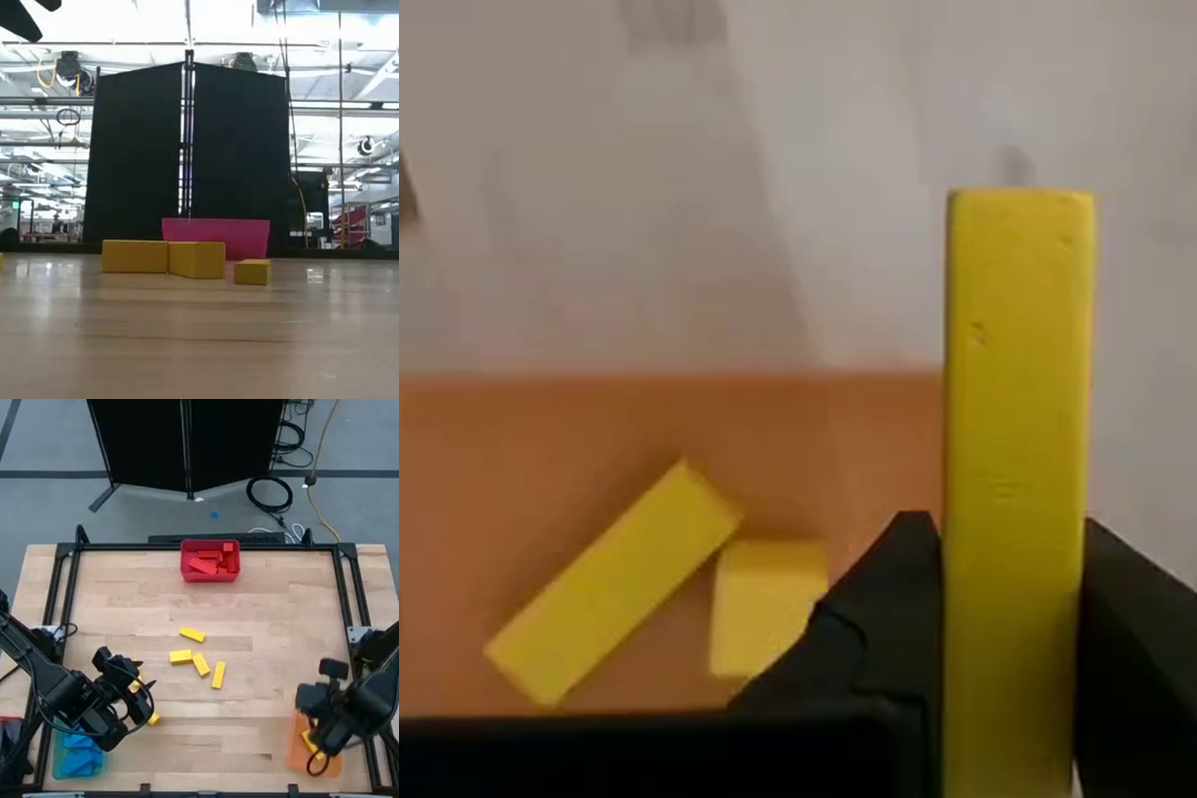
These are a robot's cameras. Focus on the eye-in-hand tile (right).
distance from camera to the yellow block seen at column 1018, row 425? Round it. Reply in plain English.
Approximately 8 cm.
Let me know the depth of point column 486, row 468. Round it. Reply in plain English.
That's 26 cm.
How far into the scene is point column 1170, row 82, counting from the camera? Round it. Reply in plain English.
The camera is 24 cm from point column 1170, row 82.
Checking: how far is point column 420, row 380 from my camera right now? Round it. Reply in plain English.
Looks like 26 cm.
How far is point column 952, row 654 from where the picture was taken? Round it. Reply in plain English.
The depth is 8 cm.
